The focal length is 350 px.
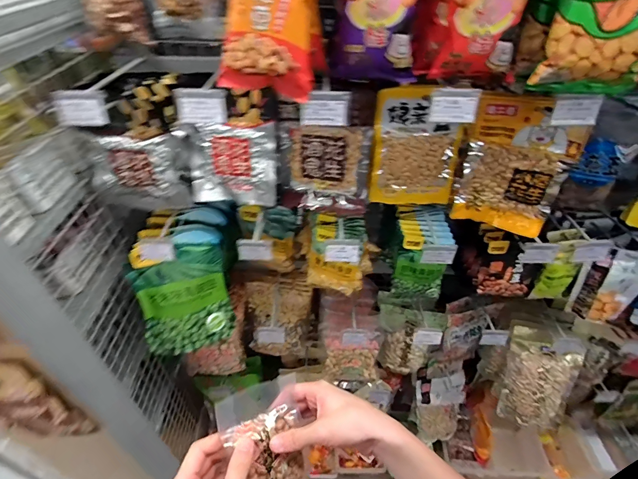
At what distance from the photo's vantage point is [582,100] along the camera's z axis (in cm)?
46.1

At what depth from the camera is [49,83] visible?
2.714 feet

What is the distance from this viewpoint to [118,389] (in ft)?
2.366

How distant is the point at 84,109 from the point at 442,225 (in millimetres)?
634

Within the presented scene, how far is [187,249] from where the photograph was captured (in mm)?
693

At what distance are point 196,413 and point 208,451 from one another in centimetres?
93.7

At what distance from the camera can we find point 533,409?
0.880 meters

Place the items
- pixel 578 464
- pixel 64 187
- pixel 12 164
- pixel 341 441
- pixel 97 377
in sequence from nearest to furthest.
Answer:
pixel 341 441, pixel 12 164, pixel 64 187, pixel 97 377, pixel 578 464

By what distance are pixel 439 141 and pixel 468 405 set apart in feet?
3.681

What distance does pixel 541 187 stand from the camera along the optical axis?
1.997 feet

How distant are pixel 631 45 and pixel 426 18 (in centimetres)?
24.5

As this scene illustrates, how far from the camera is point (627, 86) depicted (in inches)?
17.45

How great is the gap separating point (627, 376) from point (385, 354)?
0.712 m

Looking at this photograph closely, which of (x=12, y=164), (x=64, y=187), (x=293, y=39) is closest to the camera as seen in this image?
(x=293, y=39)

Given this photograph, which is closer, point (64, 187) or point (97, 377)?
point (64, 187)

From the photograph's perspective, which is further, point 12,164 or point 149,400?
point 149,400

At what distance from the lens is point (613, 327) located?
88.5cm

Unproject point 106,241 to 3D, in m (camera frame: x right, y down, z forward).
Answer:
(-0.419, 0.005, 0.698)

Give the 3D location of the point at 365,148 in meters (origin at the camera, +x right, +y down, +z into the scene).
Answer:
(0.085, -0.165, 0.643)

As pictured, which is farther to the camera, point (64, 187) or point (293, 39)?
point (64, 187)

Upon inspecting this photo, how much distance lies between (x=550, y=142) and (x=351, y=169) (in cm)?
32.5

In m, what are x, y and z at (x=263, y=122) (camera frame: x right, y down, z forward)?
(-0.096, -0.201, 0.610)

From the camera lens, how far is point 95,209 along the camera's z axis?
0.652m
